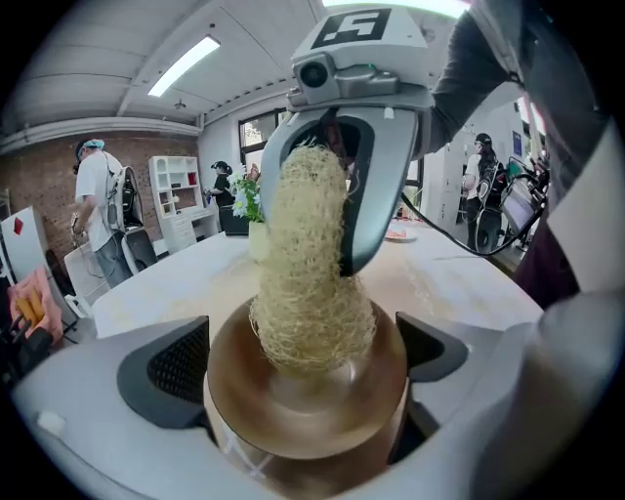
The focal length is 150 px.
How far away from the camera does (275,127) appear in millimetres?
2444

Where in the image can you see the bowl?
[304,395]

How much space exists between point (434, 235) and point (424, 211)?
2218 millimetres

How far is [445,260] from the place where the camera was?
25.6 centimetres

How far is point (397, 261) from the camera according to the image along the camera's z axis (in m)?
0.270

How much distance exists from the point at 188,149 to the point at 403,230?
14.111 ft

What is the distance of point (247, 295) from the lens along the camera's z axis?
0.648ft

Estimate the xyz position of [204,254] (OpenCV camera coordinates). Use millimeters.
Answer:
(-269, 18, 337)

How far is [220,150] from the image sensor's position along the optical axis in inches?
102.59

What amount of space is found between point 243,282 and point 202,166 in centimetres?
411.2

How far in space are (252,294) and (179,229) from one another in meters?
3.057

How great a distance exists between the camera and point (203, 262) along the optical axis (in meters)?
0.297

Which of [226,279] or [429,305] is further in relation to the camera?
[226,279]

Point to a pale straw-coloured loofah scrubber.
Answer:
(308, 282)

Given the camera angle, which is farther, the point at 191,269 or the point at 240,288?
the point at 191,269

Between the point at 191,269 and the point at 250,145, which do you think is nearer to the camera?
the point at 191,269

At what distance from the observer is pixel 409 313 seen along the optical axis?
149 millimetres

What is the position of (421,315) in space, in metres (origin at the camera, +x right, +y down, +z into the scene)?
(0.137, 0.083, 0.143)

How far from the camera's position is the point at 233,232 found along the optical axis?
46.7 centimetres
